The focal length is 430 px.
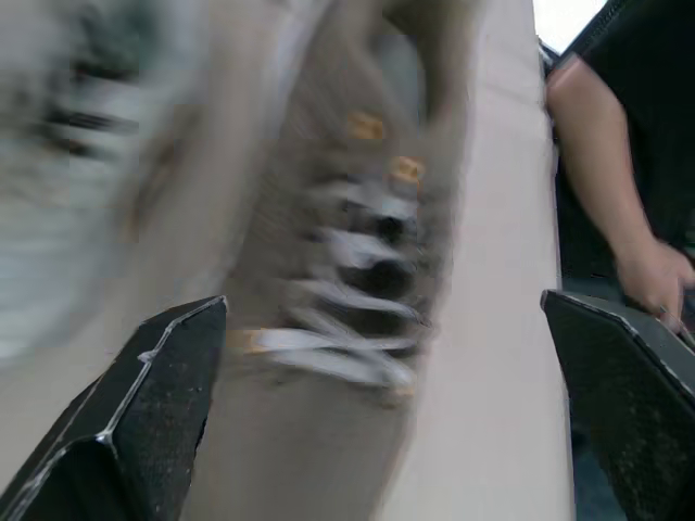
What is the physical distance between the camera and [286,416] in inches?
5.42

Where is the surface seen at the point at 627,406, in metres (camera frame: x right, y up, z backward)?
(0.047, -0.024, -0.070)

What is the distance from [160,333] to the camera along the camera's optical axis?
7.2cm

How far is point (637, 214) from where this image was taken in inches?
21.03

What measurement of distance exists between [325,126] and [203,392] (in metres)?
0.098

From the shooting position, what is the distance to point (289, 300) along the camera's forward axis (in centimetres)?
14.4

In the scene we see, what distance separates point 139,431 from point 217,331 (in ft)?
0.113

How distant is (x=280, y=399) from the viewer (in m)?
0.138

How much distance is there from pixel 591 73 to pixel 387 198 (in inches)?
20.18

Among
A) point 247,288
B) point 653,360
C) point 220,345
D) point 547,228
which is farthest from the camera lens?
point 547,228

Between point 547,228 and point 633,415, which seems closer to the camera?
point 633,415

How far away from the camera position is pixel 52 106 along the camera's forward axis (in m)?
0.127

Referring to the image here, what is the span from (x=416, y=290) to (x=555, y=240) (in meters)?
0.182

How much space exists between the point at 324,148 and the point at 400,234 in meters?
0.041

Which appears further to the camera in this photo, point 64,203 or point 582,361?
point 64,203

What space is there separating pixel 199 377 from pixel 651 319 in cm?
8.5

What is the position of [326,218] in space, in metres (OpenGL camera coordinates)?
(-0.007, 0.015, -0.147)

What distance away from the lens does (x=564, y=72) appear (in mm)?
532

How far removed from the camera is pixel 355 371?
0.496 feet

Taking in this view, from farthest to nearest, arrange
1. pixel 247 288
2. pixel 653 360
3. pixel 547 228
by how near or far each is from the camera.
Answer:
pixel 547 228, pixel 247 288, pixel 653 360

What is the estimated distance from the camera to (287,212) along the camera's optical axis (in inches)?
5.80

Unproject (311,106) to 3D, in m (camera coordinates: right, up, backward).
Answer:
(-0.012, 0.054, -0.147)

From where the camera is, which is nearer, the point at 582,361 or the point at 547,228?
the point at 582,361
